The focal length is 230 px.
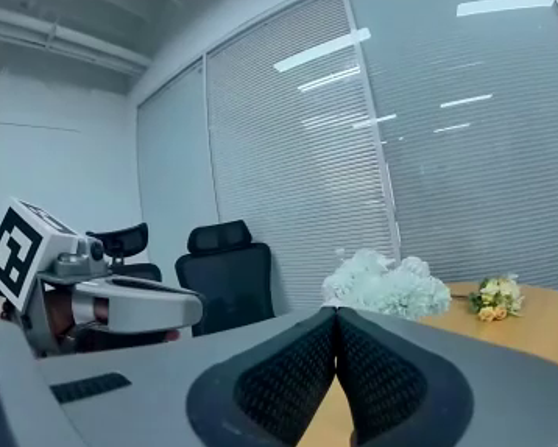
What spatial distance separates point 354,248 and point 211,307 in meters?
0.79

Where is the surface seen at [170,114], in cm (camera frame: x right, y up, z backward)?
(-90.9, 84.4, -177.1)

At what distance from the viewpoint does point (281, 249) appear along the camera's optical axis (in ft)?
4.34

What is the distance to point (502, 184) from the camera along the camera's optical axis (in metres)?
0.68

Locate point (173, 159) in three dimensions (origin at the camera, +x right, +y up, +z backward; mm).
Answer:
(-827, 470, -1775)

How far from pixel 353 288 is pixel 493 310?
1.766ft

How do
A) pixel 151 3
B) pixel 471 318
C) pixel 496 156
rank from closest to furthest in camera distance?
pixel 471 318 → pixel 496 156 → pixel 151 3

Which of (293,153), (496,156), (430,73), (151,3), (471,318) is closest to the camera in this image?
(471,318)

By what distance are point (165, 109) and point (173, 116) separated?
0.15 meters

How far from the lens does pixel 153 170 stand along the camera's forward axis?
1959mm

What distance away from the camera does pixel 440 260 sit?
34.30 inches

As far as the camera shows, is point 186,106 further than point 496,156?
Yes

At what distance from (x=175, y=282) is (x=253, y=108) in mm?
1503

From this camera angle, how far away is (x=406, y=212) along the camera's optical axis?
3.047 feet

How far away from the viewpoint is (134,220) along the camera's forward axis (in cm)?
211.4

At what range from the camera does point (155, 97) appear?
6.225 ft

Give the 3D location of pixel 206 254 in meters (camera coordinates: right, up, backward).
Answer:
(-0.392, -0.170, -1.302)

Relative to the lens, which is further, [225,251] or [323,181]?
[225,251]

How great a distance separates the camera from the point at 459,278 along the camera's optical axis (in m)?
0.83

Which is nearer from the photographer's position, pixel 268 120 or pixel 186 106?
pixel 268 120

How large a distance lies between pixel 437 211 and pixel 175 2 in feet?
8.81

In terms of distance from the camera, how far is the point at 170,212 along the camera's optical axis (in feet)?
6.12

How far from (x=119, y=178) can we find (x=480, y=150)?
8.818 ft
